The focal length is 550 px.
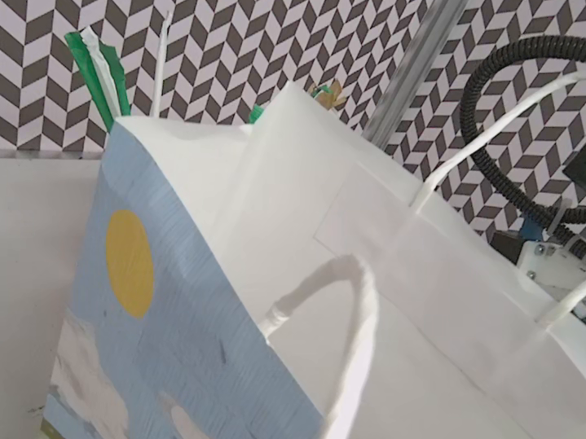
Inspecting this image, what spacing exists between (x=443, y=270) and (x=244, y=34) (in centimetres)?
51.9

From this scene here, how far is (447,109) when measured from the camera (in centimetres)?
92.1

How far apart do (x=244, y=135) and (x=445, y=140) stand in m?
0.717

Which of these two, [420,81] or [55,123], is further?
[420,81]

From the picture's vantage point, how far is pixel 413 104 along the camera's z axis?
0.965 metres

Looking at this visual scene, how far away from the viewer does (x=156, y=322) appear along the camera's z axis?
163mm

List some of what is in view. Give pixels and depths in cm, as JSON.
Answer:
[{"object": "gift bag", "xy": [168, 361], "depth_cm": 16.4}]

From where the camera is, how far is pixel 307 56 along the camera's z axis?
796 millimetres

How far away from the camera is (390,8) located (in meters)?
0.845

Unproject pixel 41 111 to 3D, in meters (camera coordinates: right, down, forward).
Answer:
(-0.265, -0.102, 0.592)

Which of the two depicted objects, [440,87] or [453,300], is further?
[440,87]

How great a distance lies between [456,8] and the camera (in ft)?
2.945

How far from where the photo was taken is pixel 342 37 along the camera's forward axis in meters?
0.817

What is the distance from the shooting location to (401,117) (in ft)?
3.210

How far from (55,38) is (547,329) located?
512 millimetres

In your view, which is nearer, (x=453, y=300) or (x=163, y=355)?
(x=163, y=355)

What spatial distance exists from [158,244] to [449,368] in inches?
6.69

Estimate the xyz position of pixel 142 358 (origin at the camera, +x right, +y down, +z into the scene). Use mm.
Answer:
(-50, 44, 173)
